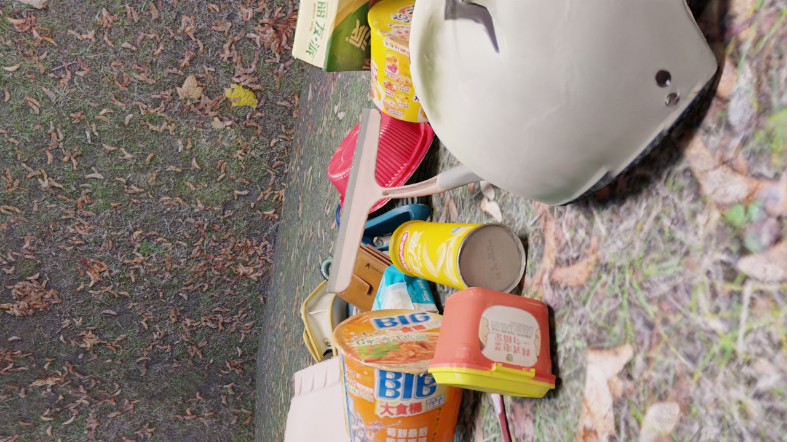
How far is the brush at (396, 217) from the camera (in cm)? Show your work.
Edge pixels: (364, 244), (421, 202)
True size across the view: about 10.2 cm
Apparent size = sqrt((421 - 364)^2 + (244 - 202)^2) = 71 px
Focal length: about 560 px
Distance from the camera = focal length * true size / apparent size = 560 * 10.2 / 71 = 80.5 cm
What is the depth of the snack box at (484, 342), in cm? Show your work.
Edge pixels: (429, 362), (551, 362)
True size across the view: about 10.2 cm
Apparent size = 551 - 429 = 122 px
Distance from the camera = focal length * true size / apparent size = 560 * 10.2 / 122 = 46.8 cm
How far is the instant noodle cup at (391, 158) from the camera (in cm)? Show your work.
Edge pixels: (327, 175), (433, 132)
True size across the view: about 16.7 cm
Apparent size = sqrt((433 - 327)^2 + (175 - 132)^2) = 114 px
Distance from the camera = focal length * true size / apparent size = 560 * 16.7 / 114 = 82.0 cm
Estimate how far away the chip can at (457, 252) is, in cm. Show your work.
Edge pixels: (388, 249), (525, 260)
True size across the view: about 14.8 cm
Apparent size = sqrt((525 - 388)^2 + (260 - 249)^2) = 137 px
Distance from the camera = focal length * true size / apparent size = 560 * 14.8 / 137 = 60.5 cm
